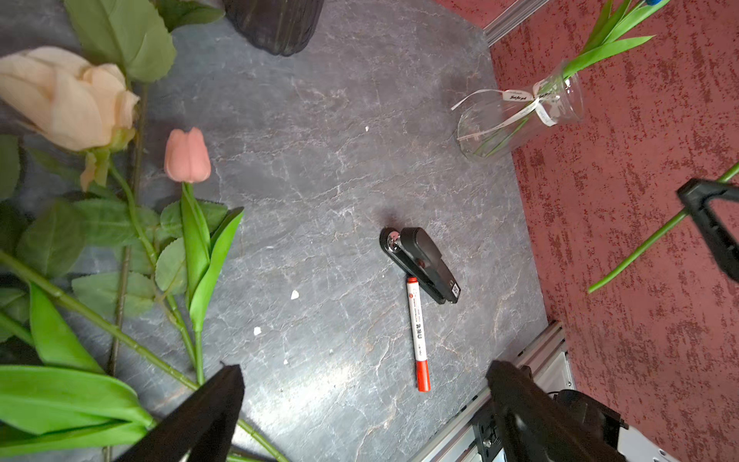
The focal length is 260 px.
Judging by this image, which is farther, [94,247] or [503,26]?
[503,26]

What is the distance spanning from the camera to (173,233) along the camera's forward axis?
22.3 centimetres

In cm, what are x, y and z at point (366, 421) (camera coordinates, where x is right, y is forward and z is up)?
(0.0, 31.3, -21.6)

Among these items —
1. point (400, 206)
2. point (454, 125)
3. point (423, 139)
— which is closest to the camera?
point (400, 206)

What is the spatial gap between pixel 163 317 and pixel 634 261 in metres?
0.80

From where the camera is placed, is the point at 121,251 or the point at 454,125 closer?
the point at 121,251

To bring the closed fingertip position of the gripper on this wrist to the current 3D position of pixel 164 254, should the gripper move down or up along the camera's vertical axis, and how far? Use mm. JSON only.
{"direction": "up", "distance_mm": 31}

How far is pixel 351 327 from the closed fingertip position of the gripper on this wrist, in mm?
233

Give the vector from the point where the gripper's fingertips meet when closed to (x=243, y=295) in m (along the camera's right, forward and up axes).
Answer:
(-0.122, 0.161, -0.011)

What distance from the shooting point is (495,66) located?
0.71 meters

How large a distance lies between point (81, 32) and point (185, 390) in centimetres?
28.2

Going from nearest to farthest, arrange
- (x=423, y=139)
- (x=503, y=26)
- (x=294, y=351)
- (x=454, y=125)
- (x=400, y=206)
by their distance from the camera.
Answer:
(x=294, y=351)
(x=400, y=206)
(x=423, y=139)
(x=454, y=125)
(x=503, y=26)

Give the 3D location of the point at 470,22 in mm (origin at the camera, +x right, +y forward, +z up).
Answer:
(249, 623, 465)

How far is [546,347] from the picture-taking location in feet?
1.97

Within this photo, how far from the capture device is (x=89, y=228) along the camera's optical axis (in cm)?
19.2

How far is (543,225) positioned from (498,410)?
0.71 meters

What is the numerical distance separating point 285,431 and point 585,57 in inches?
23.54

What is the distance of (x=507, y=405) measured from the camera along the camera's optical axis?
8.5cm

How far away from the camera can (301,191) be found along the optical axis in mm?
308

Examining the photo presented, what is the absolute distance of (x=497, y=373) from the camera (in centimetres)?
9.1

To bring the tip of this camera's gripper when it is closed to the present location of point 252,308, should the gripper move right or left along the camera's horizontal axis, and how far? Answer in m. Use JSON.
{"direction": "left", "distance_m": 0.114}

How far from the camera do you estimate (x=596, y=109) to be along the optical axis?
1.839 feet

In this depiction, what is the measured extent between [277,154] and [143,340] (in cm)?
20.2

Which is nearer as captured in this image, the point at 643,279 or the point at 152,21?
the point at 152,21

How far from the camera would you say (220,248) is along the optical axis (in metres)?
0.24

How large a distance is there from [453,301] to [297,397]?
247 mm

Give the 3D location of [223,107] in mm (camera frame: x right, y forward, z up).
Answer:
(-149, 271, 119)
